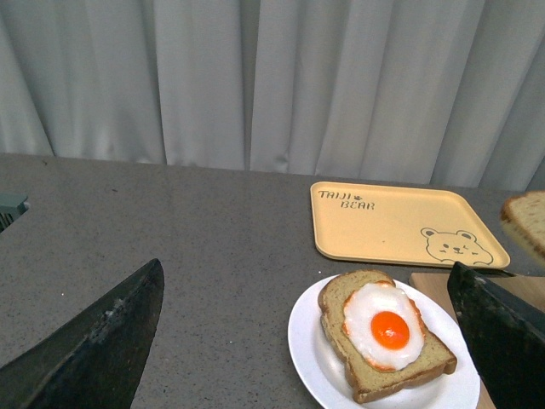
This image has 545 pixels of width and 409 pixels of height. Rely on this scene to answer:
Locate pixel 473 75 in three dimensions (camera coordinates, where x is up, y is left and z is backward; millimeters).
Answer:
(256, -385, -643)

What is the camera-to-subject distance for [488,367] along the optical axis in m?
0.08

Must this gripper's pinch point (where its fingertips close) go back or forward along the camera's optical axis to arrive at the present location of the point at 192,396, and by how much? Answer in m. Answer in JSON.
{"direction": "forward", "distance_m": 0.235}

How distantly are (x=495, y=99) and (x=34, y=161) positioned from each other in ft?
3.17

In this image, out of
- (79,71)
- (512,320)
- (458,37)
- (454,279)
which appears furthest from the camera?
(79,71)

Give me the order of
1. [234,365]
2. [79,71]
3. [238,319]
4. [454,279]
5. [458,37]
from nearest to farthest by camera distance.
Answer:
[454,279], [234,365], [238,319], [458,37], [79,71]

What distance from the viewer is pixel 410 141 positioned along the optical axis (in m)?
0.70

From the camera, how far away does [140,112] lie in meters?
0.70

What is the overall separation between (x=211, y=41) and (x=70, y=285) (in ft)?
1.52

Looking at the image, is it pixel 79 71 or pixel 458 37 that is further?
pixel 79 71

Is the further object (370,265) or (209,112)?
(209,112)

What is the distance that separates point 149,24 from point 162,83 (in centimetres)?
10.2

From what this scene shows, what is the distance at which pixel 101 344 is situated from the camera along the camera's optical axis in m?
0.07

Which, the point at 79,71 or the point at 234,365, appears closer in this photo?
the point at 234,365

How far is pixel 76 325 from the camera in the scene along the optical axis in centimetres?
7.0

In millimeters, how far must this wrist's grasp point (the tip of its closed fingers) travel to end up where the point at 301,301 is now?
321

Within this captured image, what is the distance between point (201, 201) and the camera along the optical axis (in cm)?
64.5

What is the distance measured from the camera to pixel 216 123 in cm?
70.0

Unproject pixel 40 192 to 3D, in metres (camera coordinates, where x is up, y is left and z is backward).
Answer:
(0.033, 0.442, -0.643)

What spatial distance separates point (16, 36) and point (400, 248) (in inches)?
31.42

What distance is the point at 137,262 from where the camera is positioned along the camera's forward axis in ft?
1.62

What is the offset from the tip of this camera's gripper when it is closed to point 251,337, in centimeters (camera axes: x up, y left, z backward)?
(-12.9, 3.3, -29.6)

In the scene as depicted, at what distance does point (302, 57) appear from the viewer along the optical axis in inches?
24.38

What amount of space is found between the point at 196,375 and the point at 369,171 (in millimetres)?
556

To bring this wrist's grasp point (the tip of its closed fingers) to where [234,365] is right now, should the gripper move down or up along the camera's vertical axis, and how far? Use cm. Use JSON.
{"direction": "down", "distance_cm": 14.8}

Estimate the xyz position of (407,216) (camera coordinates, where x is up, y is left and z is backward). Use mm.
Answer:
(-14, -256, -642)

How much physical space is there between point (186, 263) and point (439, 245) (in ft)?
1.36
